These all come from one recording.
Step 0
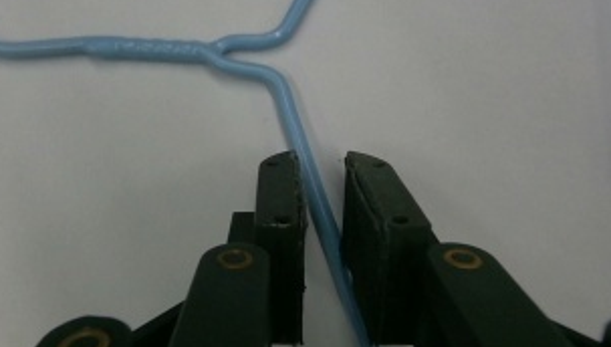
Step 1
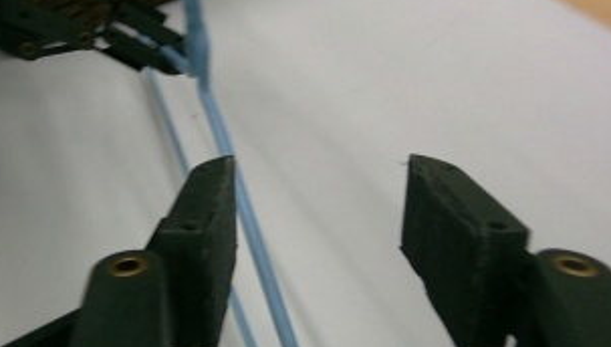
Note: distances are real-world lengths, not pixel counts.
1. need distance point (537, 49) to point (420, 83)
10.7 cm
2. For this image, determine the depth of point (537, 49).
35.8 cm
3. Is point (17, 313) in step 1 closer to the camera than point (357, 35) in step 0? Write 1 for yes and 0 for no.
0
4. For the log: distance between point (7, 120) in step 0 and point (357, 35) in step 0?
9.8 cm
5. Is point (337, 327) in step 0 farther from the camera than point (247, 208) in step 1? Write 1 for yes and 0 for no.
0
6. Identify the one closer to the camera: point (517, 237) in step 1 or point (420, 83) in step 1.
Point (517, 237) in step 1
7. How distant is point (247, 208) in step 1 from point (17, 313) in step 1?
13.9 cm
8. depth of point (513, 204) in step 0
11.4 cm
